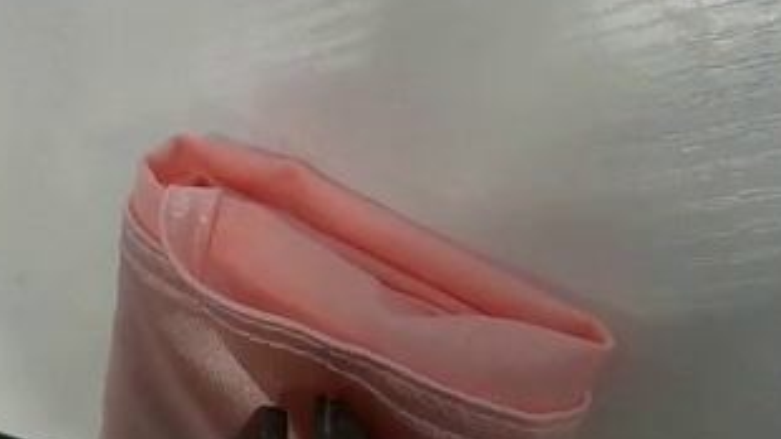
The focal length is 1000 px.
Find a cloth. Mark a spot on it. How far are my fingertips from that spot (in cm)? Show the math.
Where the fingertips would meet: at (300, 426), depth ≈ 14.9 cm
Cloth: at (270, 288), depth ≈ 14.9 cm
Ahead = object depth − fingertip depth = 14.9 − 14.9 = 0.0 cm
Right of the fingertips ≈ -0.4 cm
Down from the fingertips ≈ -2.0 cm
Total distance = √(ahead² + right² + down²) = √(0.0² + (-0.4)² + (-2.0)²) = 2.0 cm
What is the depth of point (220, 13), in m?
0.16
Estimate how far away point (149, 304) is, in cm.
15.7
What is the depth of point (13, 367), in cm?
23.2
